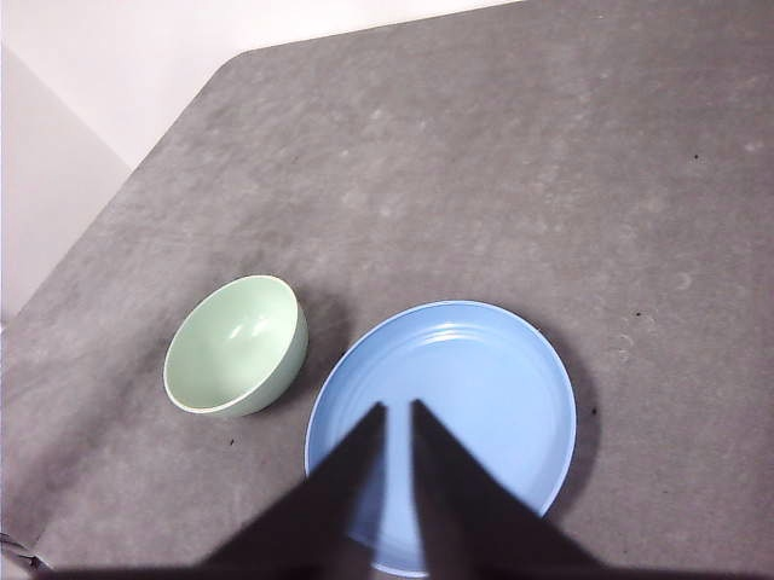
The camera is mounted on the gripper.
The estimated width of the green bowl seen at (237, 351) is 131 millimetres.
Looking at the green bowl seen at (237, 351) and the blue plate seen at (487, 373), the camera sits closer to the blue plate.
